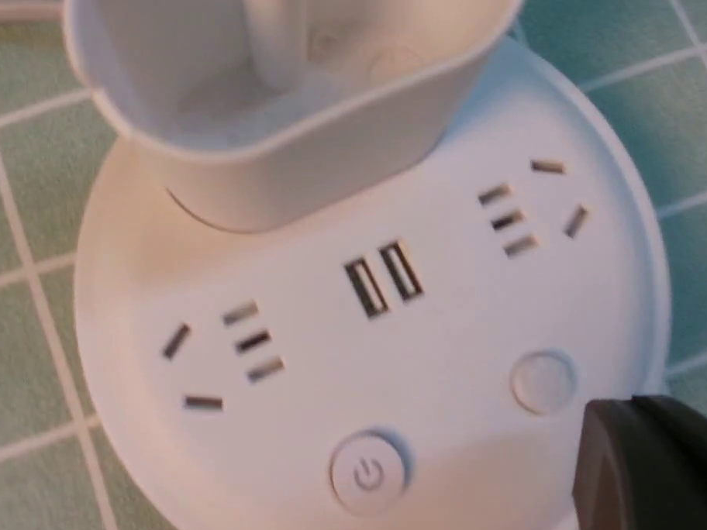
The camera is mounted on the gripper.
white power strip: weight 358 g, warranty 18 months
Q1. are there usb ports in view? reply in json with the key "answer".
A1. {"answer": "yes"}

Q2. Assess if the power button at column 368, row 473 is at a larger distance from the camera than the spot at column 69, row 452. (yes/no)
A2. no

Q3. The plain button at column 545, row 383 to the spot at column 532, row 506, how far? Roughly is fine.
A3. I'd say 1 in.

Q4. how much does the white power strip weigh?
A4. the white power strip weighs 358 g.

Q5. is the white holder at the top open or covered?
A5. it's open at the top.

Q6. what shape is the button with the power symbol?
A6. it's round.

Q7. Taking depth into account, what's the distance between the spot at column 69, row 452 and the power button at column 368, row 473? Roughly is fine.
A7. approx 3 in

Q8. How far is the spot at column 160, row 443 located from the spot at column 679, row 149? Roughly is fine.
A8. Just about 6 in.

